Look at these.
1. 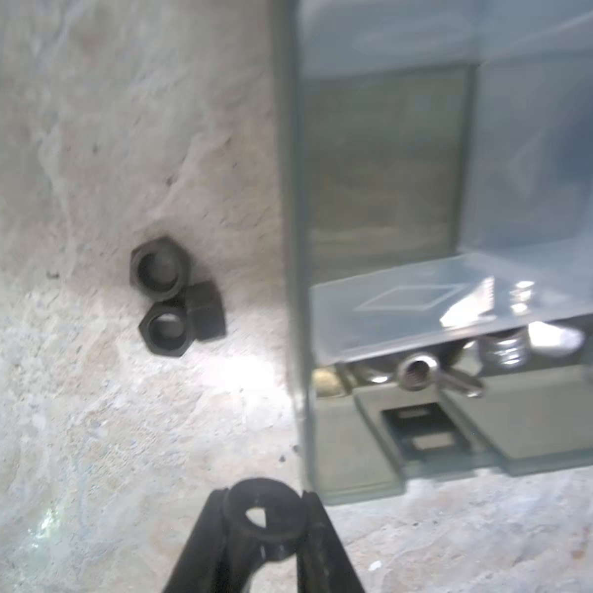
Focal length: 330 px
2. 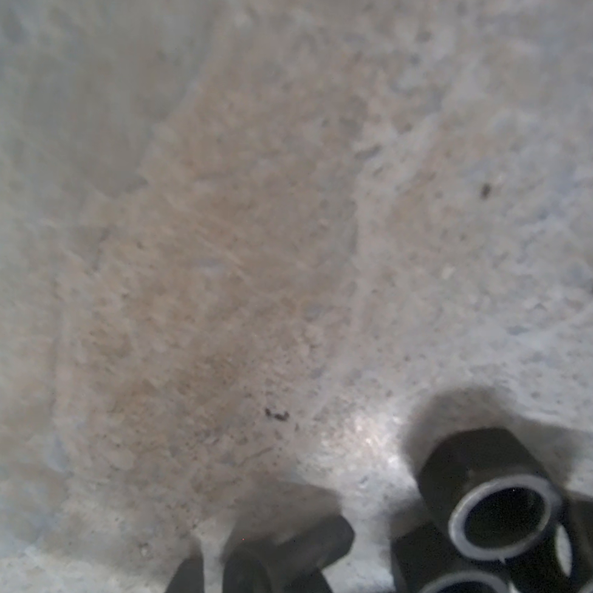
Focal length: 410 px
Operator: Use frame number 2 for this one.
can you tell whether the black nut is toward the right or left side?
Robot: right
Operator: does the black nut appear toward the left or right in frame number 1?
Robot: left
